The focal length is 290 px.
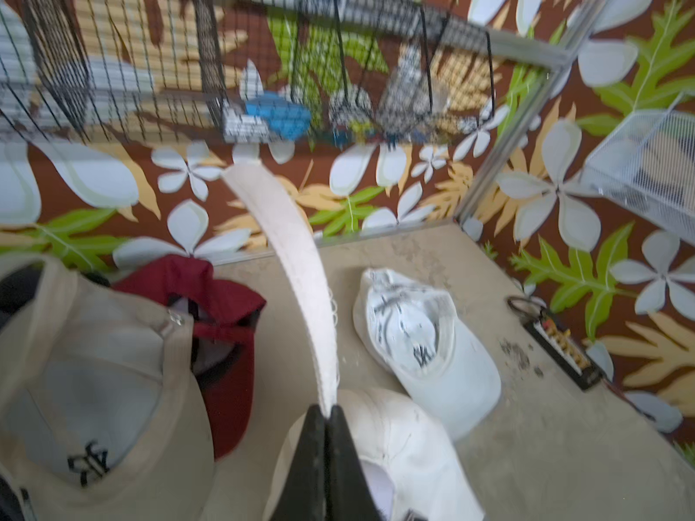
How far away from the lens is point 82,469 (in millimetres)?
243

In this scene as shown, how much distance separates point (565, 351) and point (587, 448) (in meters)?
0.160

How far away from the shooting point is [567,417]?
1.692ft

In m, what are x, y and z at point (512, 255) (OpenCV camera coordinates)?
(0.428, -0.012, 0.798)

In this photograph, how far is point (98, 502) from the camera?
0.221m

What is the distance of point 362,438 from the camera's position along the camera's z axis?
0.604 feet

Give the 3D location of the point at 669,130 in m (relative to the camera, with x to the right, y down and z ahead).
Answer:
(0.537, -0.204, 0.526)

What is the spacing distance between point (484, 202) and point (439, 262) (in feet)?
0.882

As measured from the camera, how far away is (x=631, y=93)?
55.8 centimetres

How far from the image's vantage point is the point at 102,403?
0.894 feet

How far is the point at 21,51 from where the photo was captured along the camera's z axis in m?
0.256

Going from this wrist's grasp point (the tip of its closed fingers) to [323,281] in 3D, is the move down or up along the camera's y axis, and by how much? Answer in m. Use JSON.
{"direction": "up", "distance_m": 0.043}

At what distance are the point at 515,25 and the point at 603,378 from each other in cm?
62.2

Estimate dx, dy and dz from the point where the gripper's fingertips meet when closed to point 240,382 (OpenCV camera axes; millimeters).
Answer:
(-122, 87, 246)

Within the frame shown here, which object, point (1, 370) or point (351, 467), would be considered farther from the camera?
point (1, 370)

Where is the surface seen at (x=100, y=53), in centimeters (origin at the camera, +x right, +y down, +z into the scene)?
(-26.0, -20.4, 28.6)

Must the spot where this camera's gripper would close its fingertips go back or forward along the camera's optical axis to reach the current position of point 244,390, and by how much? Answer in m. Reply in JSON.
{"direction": "forward", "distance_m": 0.244}

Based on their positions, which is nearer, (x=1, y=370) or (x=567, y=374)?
(x=1, y=370)

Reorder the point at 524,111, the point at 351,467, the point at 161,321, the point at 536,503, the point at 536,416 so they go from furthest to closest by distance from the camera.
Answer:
the point at 524,111
the point at 536,416
the point at 536,503
the point at 161,321
the point at 351,467

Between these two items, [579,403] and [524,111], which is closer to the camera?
[579,403]

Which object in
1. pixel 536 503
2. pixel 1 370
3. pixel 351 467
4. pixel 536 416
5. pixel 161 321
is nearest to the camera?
pixel 351 467

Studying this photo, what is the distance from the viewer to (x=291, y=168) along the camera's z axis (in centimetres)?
50.6

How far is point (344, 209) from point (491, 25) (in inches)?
15.39

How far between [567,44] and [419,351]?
0.637 meters

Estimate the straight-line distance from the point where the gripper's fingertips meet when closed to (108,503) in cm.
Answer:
26.7

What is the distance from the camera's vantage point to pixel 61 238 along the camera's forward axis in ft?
1.293

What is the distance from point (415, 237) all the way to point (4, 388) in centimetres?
69.8
